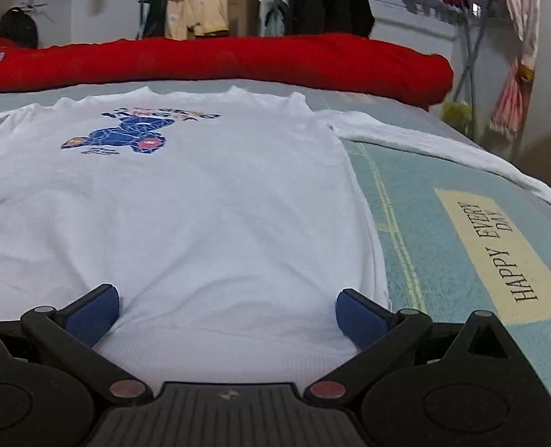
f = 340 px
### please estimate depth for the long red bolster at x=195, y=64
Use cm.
approx. 70.0 cm

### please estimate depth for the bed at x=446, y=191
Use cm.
approx. 27.5 cm

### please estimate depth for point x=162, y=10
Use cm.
approx. 155.5 cm

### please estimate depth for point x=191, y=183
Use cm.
approx. 22.0 cm

